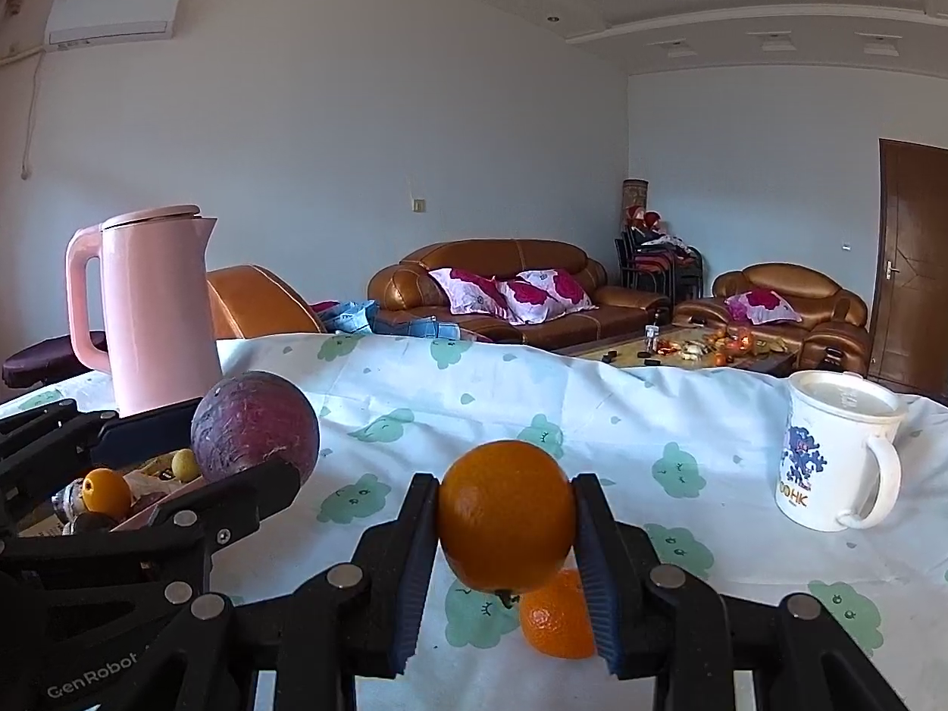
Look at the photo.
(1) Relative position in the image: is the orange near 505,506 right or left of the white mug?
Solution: Left
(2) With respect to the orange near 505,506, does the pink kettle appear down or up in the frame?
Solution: Up
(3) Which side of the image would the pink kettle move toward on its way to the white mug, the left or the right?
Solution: Right
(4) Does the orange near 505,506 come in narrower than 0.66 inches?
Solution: No
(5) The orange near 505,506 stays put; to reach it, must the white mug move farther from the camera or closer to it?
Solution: Closer
